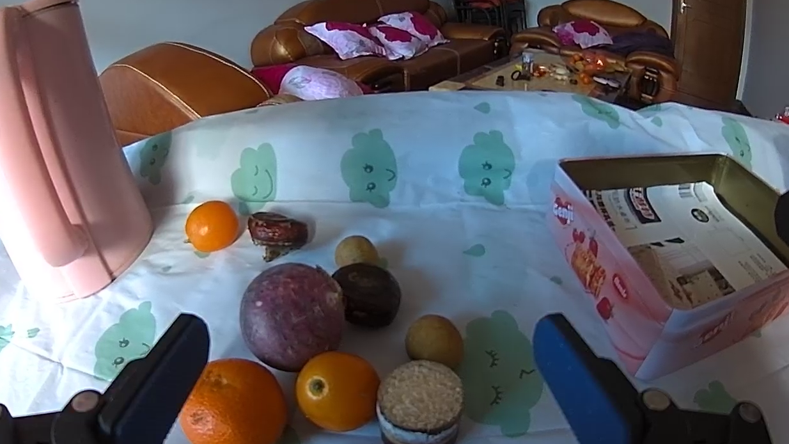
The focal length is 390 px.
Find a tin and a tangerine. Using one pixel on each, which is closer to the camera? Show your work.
Tin: at (681, 254), depth ≈ 21.2 cm
Tangerine: at (212, 224), depth ≈ 26.1 cm
Compare the depths: 21.2 < 26.1
Closer to the camera: tin
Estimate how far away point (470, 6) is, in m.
3.631
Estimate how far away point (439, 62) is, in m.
2.521
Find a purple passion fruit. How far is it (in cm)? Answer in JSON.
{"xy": [293, 316], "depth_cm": 15.8}
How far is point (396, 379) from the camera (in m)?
0.143
